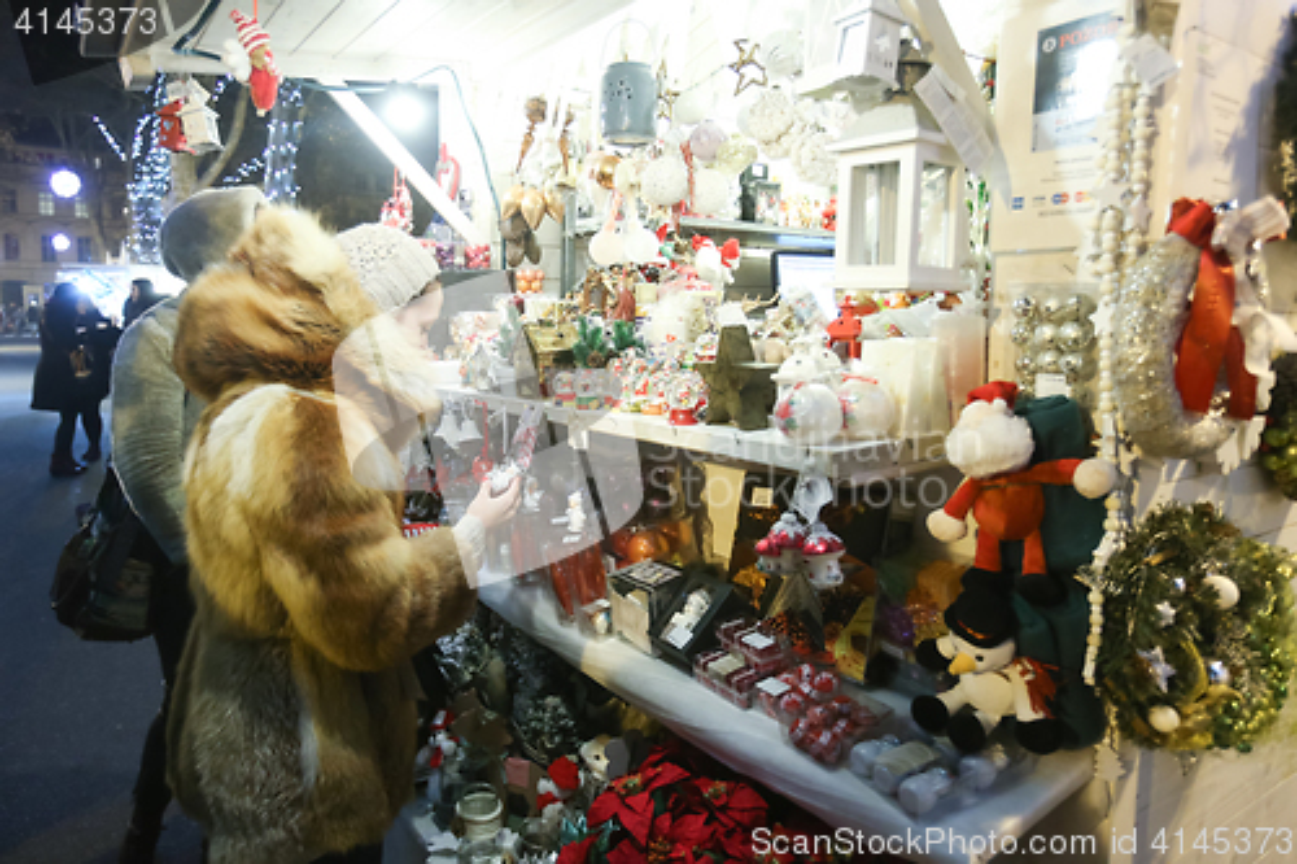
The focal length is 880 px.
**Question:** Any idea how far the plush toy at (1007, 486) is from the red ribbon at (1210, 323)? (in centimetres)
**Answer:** 35

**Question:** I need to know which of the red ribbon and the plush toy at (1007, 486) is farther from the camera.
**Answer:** plush toy

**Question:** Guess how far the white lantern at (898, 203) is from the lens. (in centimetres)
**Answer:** 143

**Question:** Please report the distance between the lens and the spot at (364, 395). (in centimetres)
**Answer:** 155

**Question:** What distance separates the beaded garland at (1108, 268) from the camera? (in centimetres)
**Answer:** 127

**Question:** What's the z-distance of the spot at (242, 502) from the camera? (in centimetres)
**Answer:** 144

